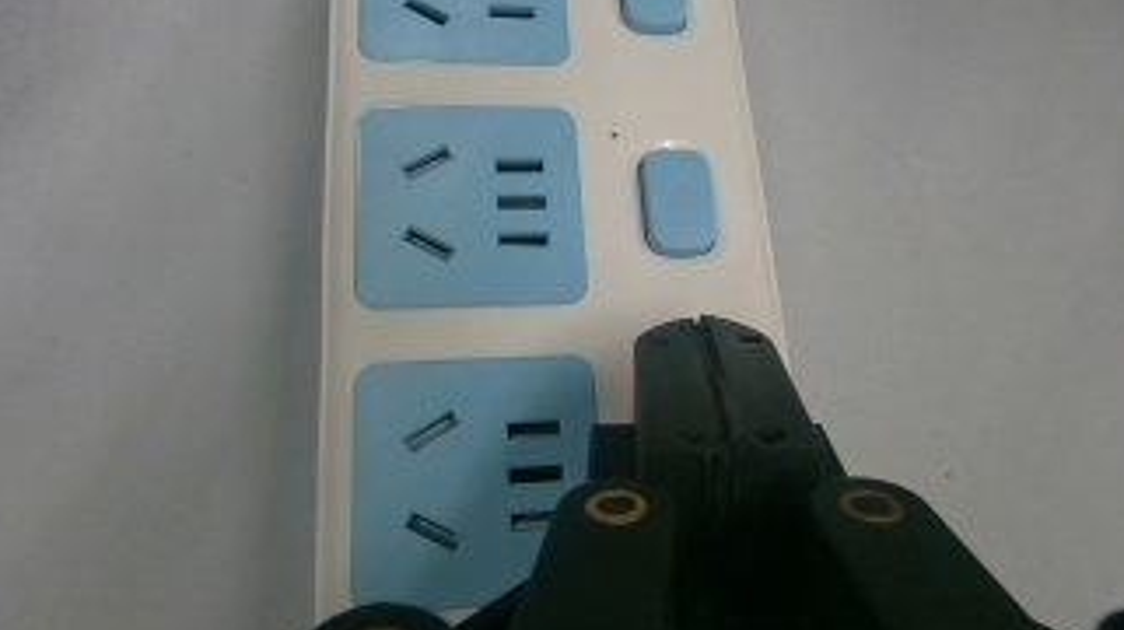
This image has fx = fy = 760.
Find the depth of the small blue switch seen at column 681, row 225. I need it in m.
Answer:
0.12 meters
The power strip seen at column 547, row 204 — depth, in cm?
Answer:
12 centimeters
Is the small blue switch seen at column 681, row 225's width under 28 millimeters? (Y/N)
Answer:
Y
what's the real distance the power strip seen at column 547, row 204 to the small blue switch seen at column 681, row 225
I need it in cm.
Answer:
2 centimeters
